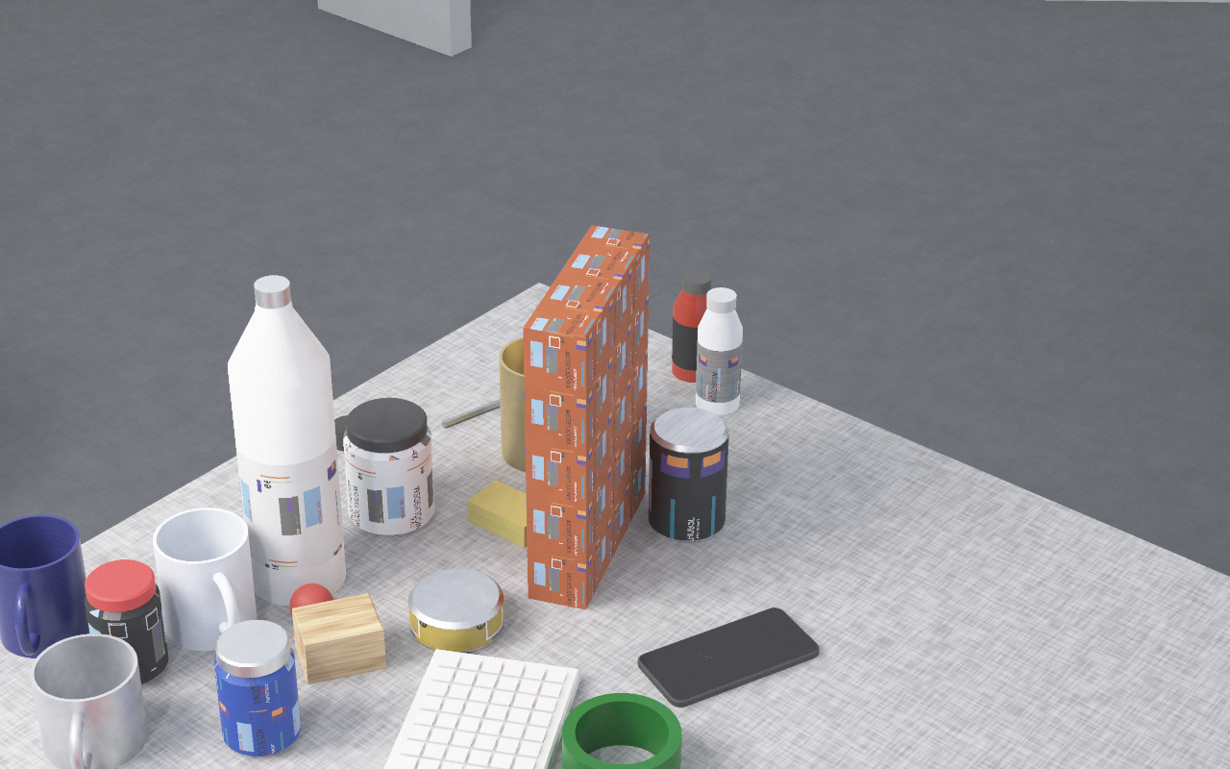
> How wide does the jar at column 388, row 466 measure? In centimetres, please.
Probably around 8 cm.
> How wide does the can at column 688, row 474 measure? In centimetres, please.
Probably around 7 cm.
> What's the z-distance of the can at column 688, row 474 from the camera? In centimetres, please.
Close to 198 cm.
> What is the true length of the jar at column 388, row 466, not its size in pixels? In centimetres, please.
close to 13 cm
